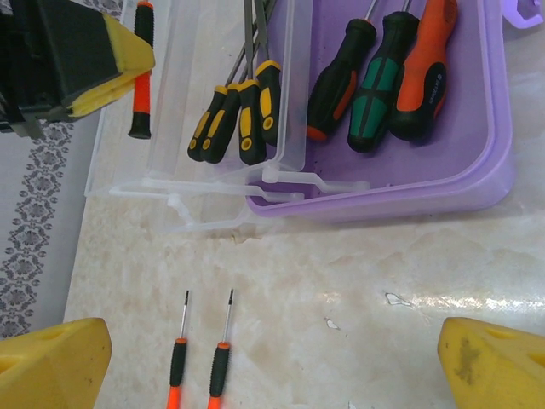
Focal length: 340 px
[request] If a strip of tape covers one side edge of the picture far enough to hide the thin shaft at x=227, y=319 but not the black-and-orange screwdriver at x=335, y=85, which edge is it on: left or right?
[reply] Left
[request] Poking the black-orange screwdriver at x=422, y=76 so it moves toward the image's vertical centre line: right or left side?
[reply] Right
[request] Suppose a calibration error shifted a marker from the thin shaft at x=227, y=319 to the black-and-orange screwdriver at x=335, y=85. In which direction is the shift, left or right?
[reply] Right
[request] If the camera pans left, does the black-orange screwdriver at x=422, y=76 leave the frame earlier or later than whatever is at the centre right now?
[reply] Earlier
